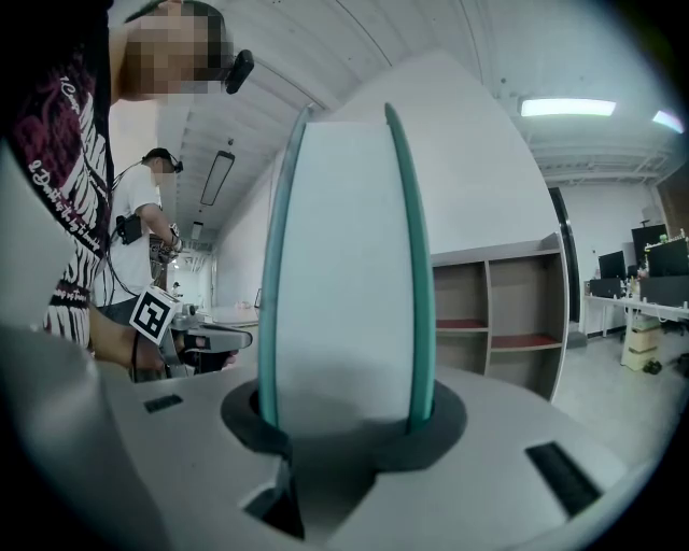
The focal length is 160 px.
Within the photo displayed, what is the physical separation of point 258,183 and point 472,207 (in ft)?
7.755

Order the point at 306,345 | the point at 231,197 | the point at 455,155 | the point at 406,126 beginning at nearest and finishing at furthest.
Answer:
the point at 306,345, the point at 455,155, the point at 406,126, the point at 231,197

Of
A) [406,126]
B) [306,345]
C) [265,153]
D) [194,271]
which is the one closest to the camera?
[306,345]

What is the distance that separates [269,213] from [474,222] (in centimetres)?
170.6

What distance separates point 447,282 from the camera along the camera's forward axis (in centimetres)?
58.0

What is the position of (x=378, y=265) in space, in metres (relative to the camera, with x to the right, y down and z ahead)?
(0.014, -0.003, 0.065)

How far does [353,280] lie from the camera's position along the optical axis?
0.064 m

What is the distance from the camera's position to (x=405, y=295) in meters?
0.063

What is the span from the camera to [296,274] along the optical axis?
0.064 meters

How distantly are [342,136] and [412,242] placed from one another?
2.89 inches

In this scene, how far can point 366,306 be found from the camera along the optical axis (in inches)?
2.45

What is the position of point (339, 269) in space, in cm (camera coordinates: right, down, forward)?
(-0.2, -0.2, 6.5)

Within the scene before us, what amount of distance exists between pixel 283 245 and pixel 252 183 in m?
2.802

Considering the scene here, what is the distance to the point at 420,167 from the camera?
25.56 inches

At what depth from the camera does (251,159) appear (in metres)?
1.677

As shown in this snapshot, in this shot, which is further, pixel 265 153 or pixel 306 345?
pixel 265 153

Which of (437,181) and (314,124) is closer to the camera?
(314,124)

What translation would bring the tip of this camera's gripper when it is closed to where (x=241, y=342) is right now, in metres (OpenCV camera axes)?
(-0.166, 0.065, 0.131)

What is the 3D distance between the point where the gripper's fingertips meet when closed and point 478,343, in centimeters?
67.4

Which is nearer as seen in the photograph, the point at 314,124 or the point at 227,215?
the point at 314,124

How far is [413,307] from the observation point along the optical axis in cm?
6.2

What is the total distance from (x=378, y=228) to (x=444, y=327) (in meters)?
0.560

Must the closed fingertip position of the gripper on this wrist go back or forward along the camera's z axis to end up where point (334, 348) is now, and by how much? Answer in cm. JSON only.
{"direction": "back", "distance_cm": 4.7}

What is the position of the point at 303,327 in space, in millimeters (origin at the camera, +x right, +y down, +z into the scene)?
(-16, 21, 61)

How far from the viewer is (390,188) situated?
0.236ft

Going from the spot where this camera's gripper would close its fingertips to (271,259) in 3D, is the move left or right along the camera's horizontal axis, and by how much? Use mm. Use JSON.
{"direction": "left", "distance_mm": 23}

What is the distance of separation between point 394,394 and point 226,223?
3.988 m
